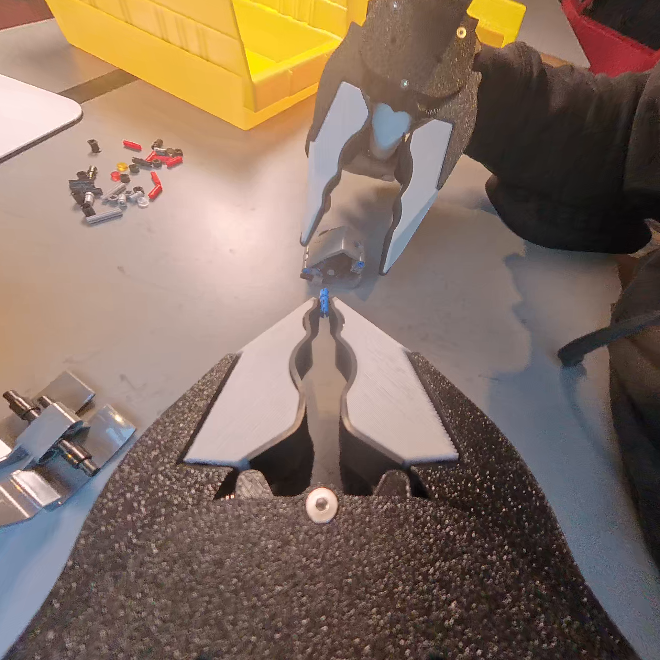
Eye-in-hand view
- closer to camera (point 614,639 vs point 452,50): point 614,639
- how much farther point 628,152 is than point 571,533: 82 millimetres
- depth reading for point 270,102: 293 millimetres
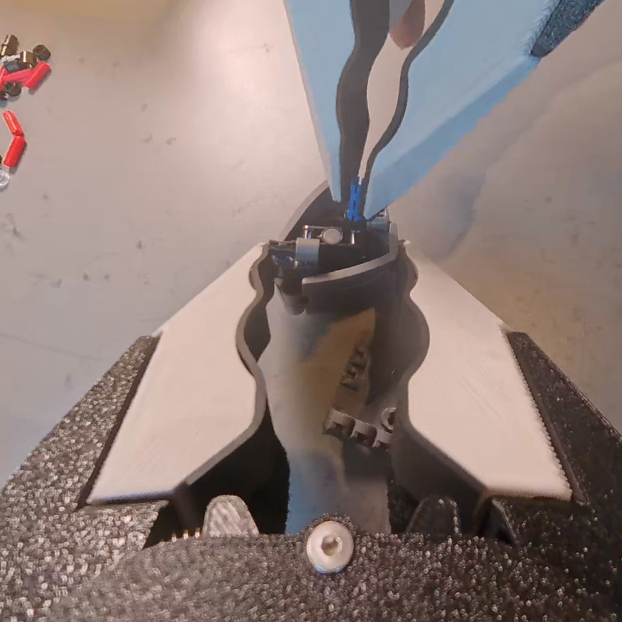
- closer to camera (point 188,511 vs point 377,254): point 188,511
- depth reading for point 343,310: 161 millimetres
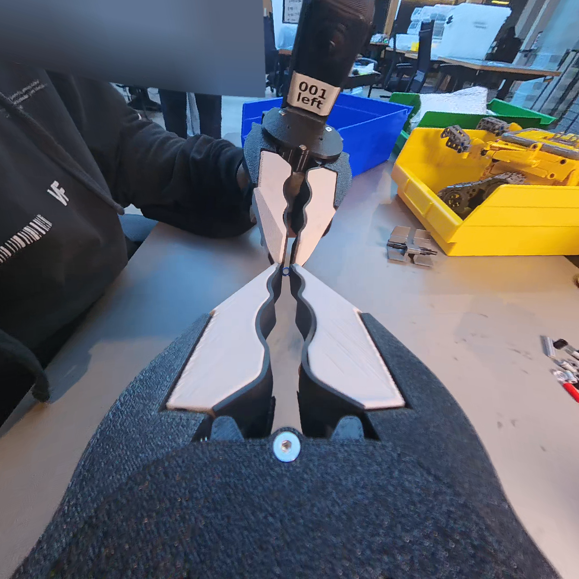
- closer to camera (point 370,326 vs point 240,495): point 240,495
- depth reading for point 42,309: 183 millimetres
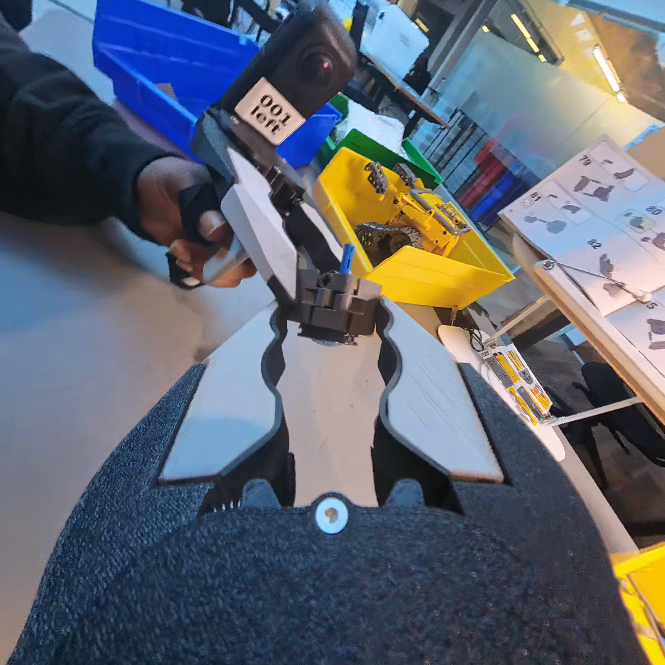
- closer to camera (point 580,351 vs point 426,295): point 426,295
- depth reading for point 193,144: 152 millimetres
